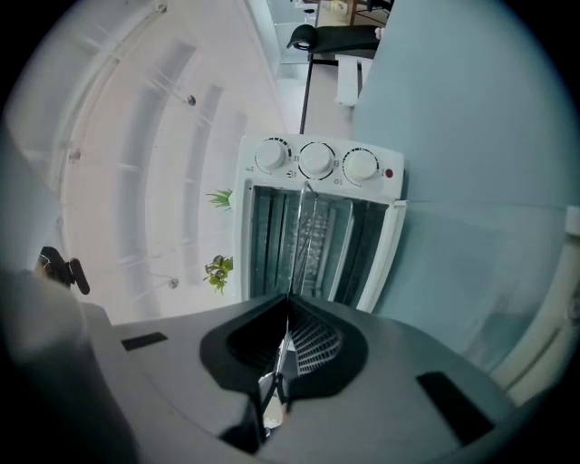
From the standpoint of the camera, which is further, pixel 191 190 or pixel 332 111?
pixel 191 190

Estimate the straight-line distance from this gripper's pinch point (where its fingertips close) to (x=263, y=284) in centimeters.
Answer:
21.3

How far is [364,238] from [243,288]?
0.239m

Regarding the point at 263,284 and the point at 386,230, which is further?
the point at 263,284

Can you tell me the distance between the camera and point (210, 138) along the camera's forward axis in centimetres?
276.7

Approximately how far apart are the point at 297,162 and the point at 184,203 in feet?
11.189

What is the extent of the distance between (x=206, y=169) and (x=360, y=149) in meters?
3.789

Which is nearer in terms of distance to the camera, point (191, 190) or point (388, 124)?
point (388, 124)

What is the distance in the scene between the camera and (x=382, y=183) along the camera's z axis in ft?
0.544

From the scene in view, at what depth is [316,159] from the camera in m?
0.167

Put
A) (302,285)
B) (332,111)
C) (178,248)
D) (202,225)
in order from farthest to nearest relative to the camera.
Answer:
(202,225) > (178,248) > (332,111) > (302,285)

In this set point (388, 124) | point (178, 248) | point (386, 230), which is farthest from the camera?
point (178, 248)

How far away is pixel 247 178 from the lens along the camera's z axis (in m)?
0.193

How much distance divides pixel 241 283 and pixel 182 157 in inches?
133.68

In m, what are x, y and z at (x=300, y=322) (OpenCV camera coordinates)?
(0.007, 0.069, 0.090)

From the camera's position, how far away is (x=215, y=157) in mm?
3083

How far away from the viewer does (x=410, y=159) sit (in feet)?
0.549

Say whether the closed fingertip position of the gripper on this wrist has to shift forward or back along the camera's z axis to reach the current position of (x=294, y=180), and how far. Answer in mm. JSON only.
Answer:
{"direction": "forward", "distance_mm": 77}

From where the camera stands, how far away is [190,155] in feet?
7.958

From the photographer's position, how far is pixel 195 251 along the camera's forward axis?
9.964 ft

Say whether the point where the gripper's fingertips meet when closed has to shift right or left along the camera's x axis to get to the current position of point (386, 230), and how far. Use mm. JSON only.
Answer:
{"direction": "right", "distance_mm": 153}

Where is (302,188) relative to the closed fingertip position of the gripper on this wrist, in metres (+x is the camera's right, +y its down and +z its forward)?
(0.023, -0.113, 0.086)

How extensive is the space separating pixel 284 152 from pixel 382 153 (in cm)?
14.0

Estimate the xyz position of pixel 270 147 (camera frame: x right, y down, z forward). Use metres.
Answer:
(-0.028, -0.114, 0.172)

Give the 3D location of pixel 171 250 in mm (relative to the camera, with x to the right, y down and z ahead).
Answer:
(-2526, 447, 2352)

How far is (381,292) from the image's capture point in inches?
8.21

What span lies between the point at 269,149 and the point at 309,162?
5.9 centimetres
